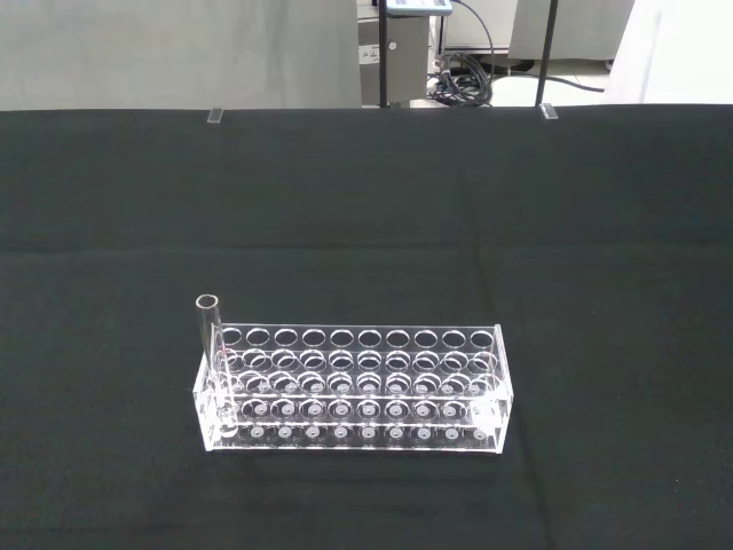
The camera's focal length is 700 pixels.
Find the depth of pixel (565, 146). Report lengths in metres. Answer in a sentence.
Along the camera's viewing axis, pixel (565, 146) is 0.977 metres out.

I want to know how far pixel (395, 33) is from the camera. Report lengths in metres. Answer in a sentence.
The picture puts pixel (395, 33) at a depth of 2.126 metres.

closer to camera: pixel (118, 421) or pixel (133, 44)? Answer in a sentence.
Looking at pixel (118, 421) and pixel (133, 44), what sits nearer the lens is pixel (118, 421).

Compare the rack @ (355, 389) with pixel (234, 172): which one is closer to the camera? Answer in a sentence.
Of the rack @ (355, 389) and pixel (234, 172), the camera is closer to the rack @ (355, 389).

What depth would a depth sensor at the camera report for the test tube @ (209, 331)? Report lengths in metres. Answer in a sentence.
By my estimate, the test tube @ (209, 331) is 0.522 metres from the camera.

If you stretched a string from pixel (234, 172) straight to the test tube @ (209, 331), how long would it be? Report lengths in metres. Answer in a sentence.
From pixel (234, 172) to the test tube @ (209, 331) it is 0.445 metres.

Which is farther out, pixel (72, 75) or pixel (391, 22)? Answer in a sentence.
Depth comparison of pixel (72, 75) and pixel (391, 22): the farther is pixel (391, 22).

